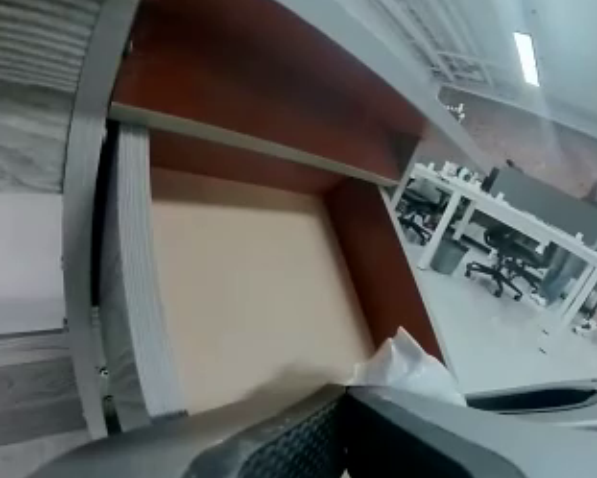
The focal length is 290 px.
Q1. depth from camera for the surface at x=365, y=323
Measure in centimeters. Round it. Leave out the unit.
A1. 23

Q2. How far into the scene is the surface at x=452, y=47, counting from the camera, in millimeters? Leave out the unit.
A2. 3545

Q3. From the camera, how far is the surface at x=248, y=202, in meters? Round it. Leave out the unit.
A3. 0.21

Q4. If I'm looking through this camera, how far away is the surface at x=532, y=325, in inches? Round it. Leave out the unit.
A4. 75

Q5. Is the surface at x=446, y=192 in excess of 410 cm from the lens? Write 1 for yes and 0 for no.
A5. 0

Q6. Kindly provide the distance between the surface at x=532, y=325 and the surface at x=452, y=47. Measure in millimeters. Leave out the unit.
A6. 4099

